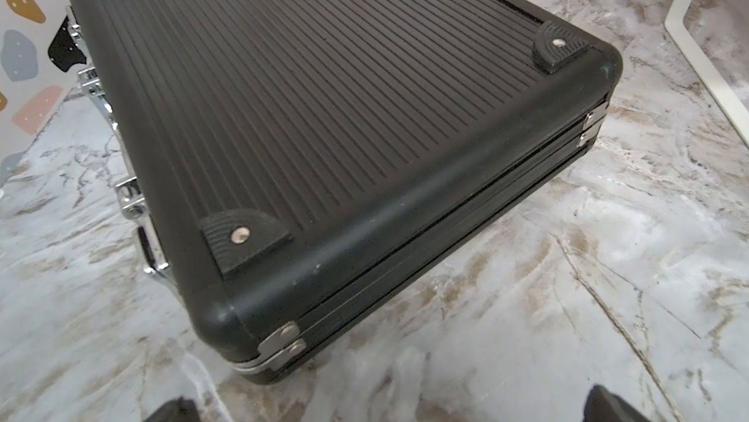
gripper move toward the black case @ [346, 97] (inches; positive means right and up and forward): (-0.8, 1.7, 4.3)
